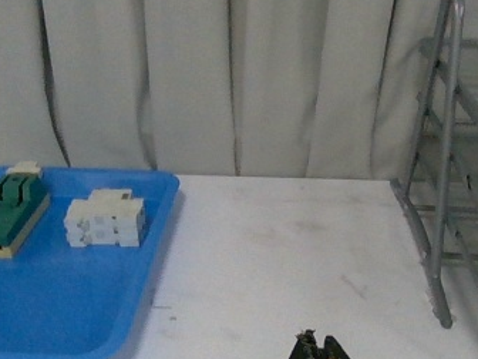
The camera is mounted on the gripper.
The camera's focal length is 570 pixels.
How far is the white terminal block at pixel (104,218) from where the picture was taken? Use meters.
Estimated at 0.596m.
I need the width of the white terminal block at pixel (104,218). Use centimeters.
That'd be about 8.2cm.
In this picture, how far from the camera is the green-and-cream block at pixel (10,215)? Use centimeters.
Close to 60.6cm.
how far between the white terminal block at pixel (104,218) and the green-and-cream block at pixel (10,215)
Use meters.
Around 0.105m, point to point.
